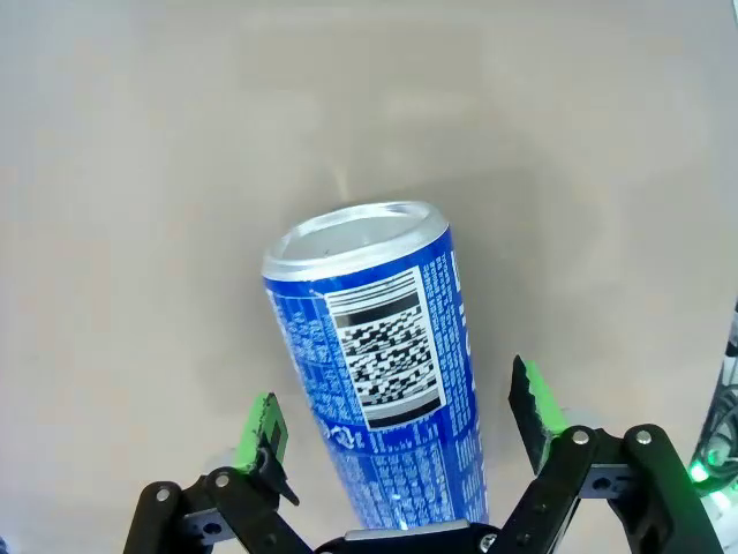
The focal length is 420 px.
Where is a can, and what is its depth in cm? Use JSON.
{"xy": [375, 369], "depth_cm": 9.6}
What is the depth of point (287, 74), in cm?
11.8
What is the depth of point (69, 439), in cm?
17.2
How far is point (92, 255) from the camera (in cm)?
13.7
